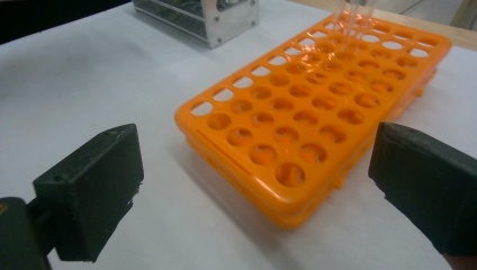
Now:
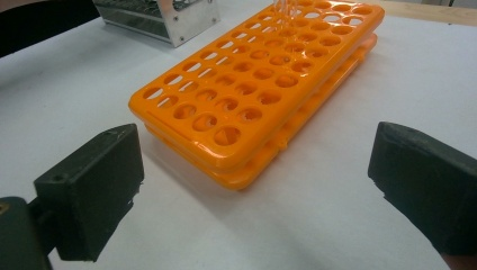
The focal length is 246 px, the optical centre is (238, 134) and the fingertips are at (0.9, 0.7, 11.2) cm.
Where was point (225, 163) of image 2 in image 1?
[289, 208]
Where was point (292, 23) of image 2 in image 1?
[349, 45]
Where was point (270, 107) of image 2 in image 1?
[335, 146]
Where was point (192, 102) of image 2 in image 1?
[248, 127]
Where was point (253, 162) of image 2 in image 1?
[313, 205]
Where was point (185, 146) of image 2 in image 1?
[242, 179]
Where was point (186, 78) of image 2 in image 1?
[237, 95]
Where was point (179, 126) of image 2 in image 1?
[236, 155]
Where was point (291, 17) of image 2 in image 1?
[348, 37]
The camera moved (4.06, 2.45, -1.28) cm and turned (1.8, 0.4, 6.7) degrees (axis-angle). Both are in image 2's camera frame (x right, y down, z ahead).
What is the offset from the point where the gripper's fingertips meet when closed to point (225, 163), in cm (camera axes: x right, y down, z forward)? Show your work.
In image 1: (289, 208)
Lens distortion: small
With the camera's turn undone = (289, 208) rotated by (-1.8, -0.4, -6.7) degrees = (296, 210)
Parallax in x = 296 − 225 = 71 px
Pixels from centre = 296 − 238 = 58 px
Depth = (focal length × move right − pixels from centre × move ahead) ÷ parallax = (246 × 4.06 − 58 × (-1.28)) ÷ 71 = (998.76 − (-74.24)) ÷ 71 = 1073 ÷ 71 = 15.1 cm
Right of the camera = (x − centre x) × depth ÷ focal length = (225 − 238) × 15.1 ÷ 246 = -0.8 cm
Down from the camera = (y − centre y) × depth ÷ focal length = (163 − 134) × 15.1 ÷ 246 = 1.8 cm
Offset = (right, down, depth) − fingertips = (-0.8, 1.8, 15.1) − (0.9, 0.7, 11.2) = (-1.7, 1.1, 3.9) cm
Between the fingers? no
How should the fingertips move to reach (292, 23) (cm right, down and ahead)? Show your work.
In image 1: (349, 45)
Lens distortion: small
With the camera's turn undone = (349, 45) rotated by (-1.8, -0.4, -6.7) degrees = (335, 42)
Parallax in x = 335 − 292 = 43 px
Pixels from centre = 335 − 238 = 97 px
Depth = (focal length × move right − pixels from centre × move ahead) ÷ parallax = (246 × 4.06 − 97 × (-1.28)) ÷ 43 = (998.76 − (-124.16)) ÷ 43 = 1122.92 ÷ 43 = 26.1 cm
Right of the camera = (x − centre x) × depth ÷ focal length = (292 − 238) × 26.1 ÷ 246 = 5.7 cm
Down from the camera = (y − centre y) × depth ÷ focal length = (23 − 134) × 26.1 ÷ 246 = -11.8 cm
Offset = (right, down, depth) − fingertips = (5.7, -11.8, 26.1) − (0.9, 0.7, 11.2) = (4.8, -12.5, 14.9) cm
Between the fingers? no
